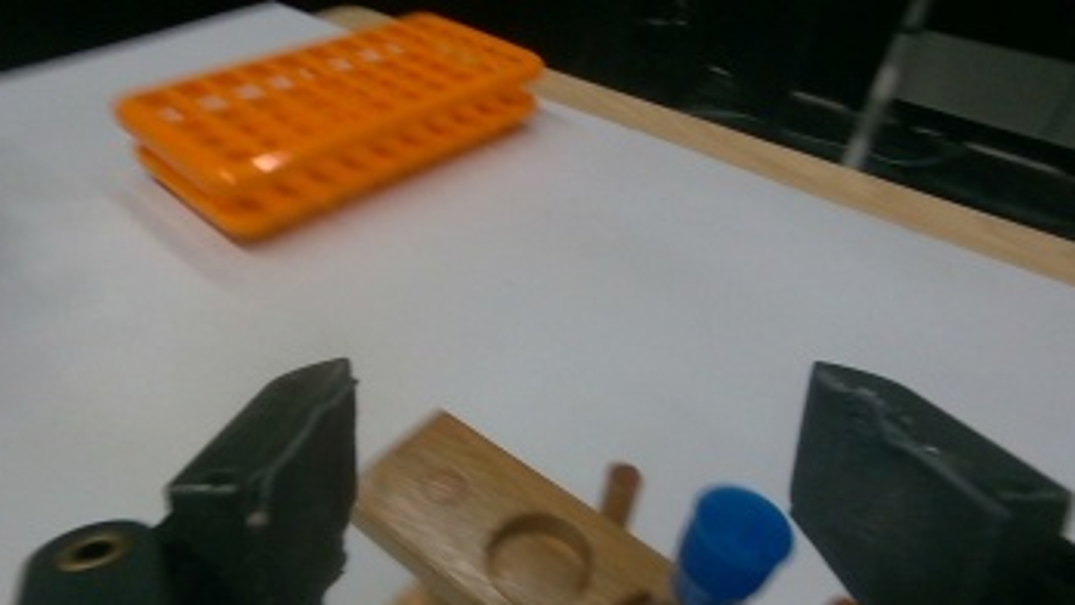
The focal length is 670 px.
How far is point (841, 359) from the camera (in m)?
0.318
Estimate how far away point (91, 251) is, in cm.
35.5
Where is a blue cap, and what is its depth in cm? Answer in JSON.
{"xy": [749, 557], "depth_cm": 8.4}
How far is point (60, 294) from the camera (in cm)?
32.8
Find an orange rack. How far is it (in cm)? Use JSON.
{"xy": [276, 134], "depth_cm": 35.8}
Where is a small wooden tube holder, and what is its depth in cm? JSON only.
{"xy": [520, 560], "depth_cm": 14.4}
